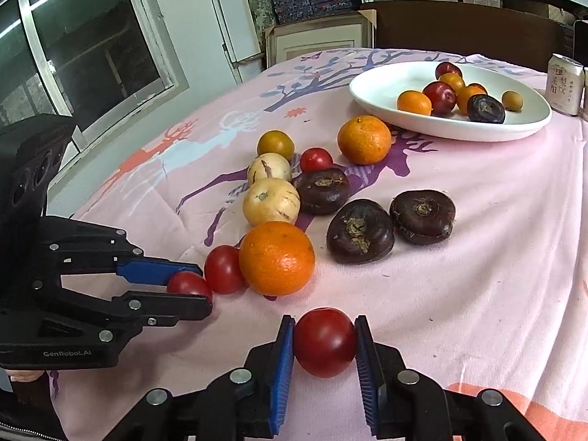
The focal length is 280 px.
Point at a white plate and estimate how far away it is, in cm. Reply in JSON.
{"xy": [377, 88], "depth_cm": 33.6}
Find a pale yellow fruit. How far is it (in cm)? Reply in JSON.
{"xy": [271, 198], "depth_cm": 19.0}
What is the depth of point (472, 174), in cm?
21.1
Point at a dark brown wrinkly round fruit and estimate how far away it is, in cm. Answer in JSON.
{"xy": [423, 215], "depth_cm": 16.8}
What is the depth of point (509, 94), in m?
0.257
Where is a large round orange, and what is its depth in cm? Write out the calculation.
Location: (276, 252)
Opposite edges: (239, 258), (314, 258)
Apparent size = 314 − 239 = 75 px
Real size ≈ 4.3 cm
Distance from the camera = focal length × real size ÷ apparent size = 280 × 4.3 ÷ 75 = 16.1 cm
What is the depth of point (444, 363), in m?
0.122
